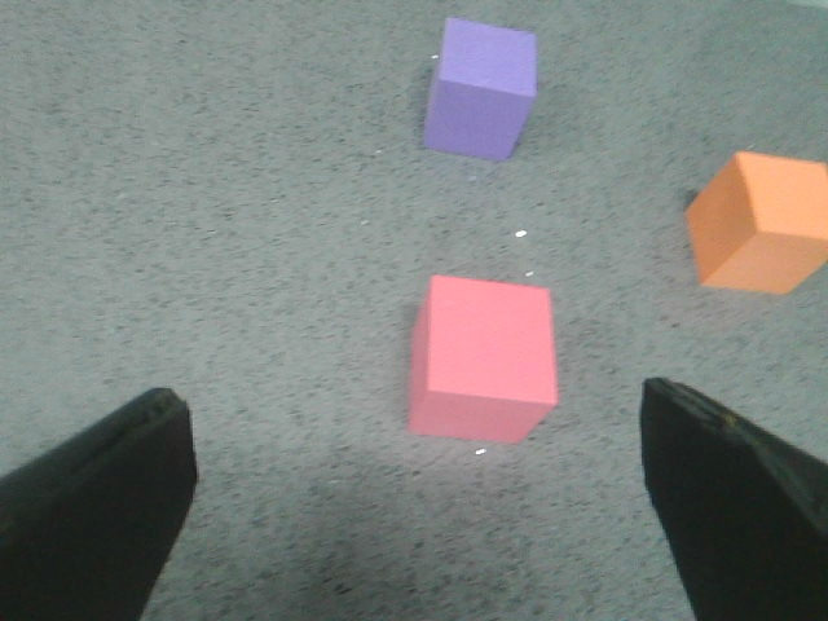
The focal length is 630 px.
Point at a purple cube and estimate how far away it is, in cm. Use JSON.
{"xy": [484, 84], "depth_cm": 38.9}
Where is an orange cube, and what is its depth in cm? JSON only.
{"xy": [757, 223], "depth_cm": 36.5}
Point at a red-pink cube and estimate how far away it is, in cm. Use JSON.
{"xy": [484, 374], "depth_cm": 28.8}
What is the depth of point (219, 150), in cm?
40.7
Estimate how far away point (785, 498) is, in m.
0.073
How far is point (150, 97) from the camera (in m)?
0.421
